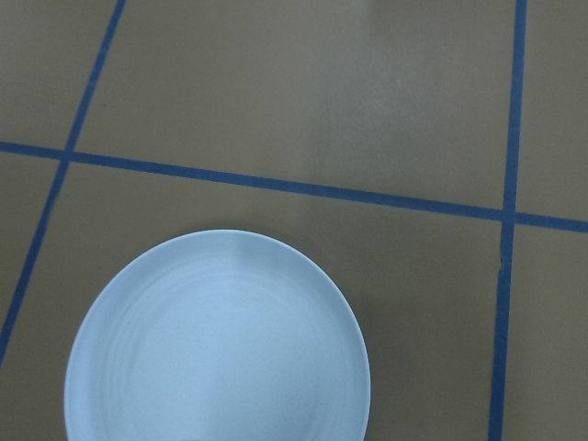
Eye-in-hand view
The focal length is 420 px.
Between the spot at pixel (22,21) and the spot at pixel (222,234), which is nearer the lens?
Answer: The spot at pixel (222,234) is nearer the lens.
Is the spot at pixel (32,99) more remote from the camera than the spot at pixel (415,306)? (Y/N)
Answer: Y.
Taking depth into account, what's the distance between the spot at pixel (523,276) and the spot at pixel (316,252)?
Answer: Around 16.8 cm, point to point.
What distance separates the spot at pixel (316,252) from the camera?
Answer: It's 36.3 cm away.
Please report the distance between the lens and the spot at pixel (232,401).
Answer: It's roughly 33.3 cm from the lens.
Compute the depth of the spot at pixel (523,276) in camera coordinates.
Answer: It's 34.3 cm away.
